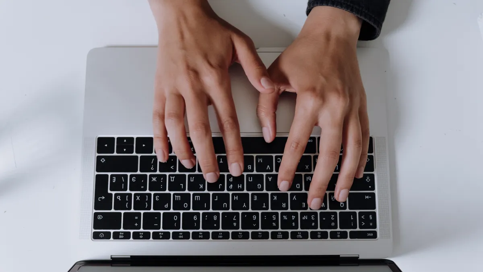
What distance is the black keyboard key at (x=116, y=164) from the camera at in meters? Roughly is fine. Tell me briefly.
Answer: It's roughly 0.38 m from the lens.
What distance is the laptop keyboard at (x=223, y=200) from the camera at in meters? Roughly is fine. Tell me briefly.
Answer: It's roughly 0.37 m from the lens.
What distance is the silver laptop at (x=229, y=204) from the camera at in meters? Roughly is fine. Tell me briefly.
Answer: It's roughly 0.37 m from the lens.
